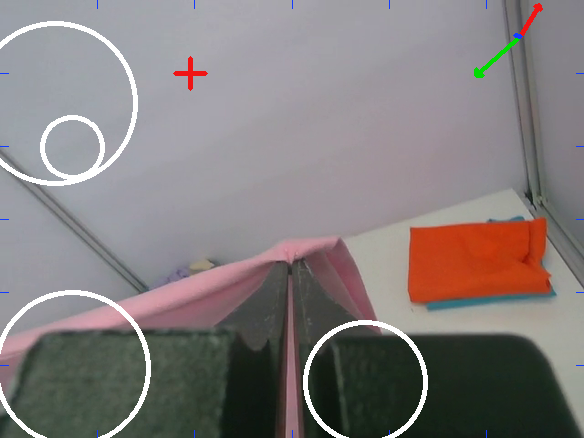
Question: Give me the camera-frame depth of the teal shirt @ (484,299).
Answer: I'd estimate 69.2 centimeters.

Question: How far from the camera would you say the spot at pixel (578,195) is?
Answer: Approximately 66.6 centimeters.

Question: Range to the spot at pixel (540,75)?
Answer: 65.1 centimeters from the camera.

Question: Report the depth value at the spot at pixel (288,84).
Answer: Looks like 75.9 centimeters.

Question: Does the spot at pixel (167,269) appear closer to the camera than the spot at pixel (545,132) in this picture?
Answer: Nope.

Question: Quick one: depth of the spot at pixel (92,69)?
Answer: The camera is 77.0 centimeters from the spot at pixel (92,69).

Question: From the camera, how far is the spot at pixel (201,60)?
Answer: Estimated at 74.2 centimeters.

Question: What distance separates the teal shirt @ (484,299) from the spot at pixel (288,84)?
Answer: They're about 59.5 centimeters apart.

